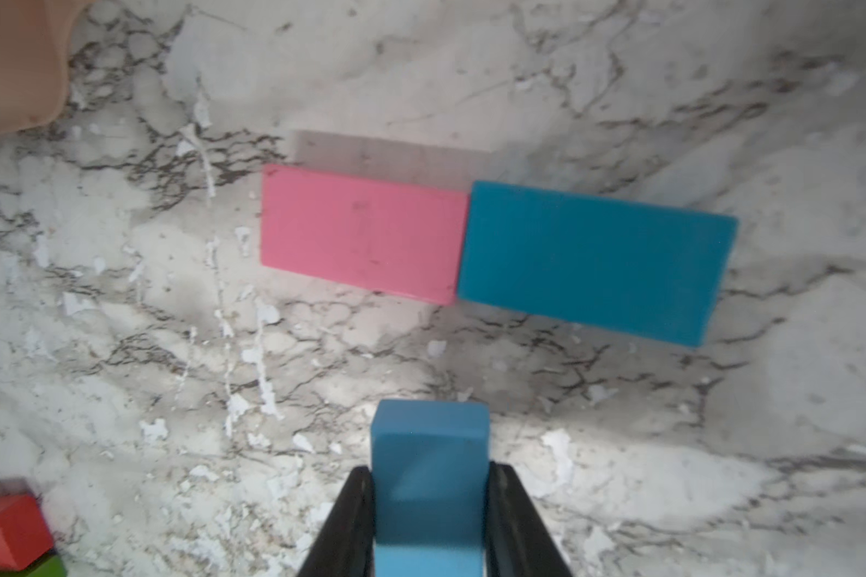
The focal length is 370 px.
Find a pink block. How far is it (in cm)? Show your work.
Pixel: (360, 232)
Endpoints: (261, 220), (462, 249)
Apparent span = √((462 - 261)² + (249 - 220)²) = 203 px
True span ≈ 5.9 cm
Distance from the camera = focal length · true span / apparent span = 370 · 5.9 / 203 = 10.8 cm
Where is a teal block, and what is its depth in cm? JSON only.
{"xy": [596, 259], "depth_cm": 8.9}
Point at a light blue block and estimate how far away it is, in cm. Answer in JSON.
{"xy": [429, 500], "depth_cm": 9.1}
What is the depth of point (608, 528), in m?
0.116
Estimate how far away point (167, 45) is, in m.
0.121
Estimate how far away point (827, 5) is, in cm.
8.1
